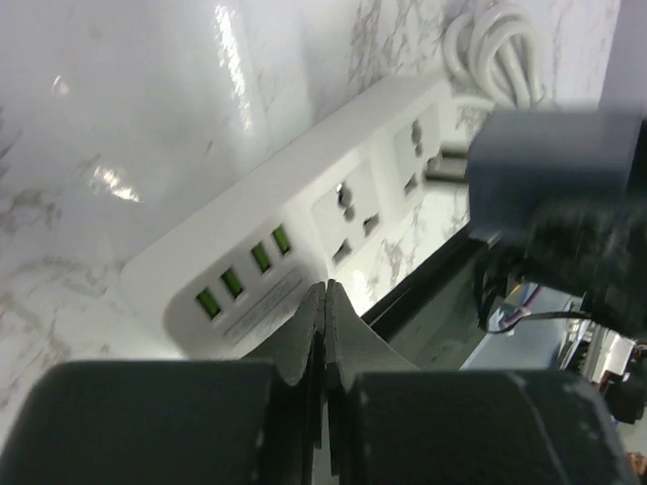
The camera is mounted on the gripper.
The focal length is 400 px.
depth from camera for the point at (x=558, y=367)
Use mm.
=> Close to 783 mm.
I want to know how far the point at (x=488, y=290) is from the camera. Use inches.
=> It's roughly 14.2 in from the lens.
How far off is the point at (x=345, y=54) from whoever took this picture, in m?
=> Close to 0.171 m.
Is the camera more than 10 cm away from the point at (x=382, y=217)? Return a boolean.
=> true
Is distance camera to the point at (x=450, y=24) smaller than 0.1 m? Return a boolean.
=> false
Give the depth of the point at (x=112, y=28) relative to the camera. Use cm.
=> Maybe 10.7 cm.
